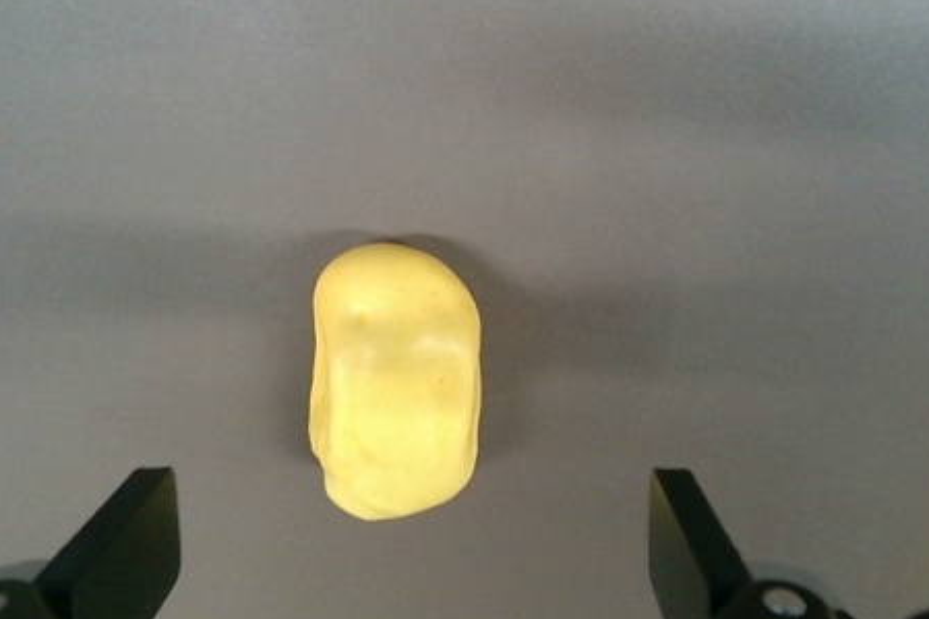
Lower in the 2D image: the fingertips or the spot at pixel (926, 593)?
the spot at pixel (926, 593)
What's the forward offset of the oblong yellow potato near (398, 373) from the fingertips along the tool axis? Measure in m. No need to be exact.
0.08 m
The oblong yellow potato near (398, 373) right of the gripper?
no
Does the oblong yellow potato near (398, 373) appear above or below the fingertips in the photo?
above
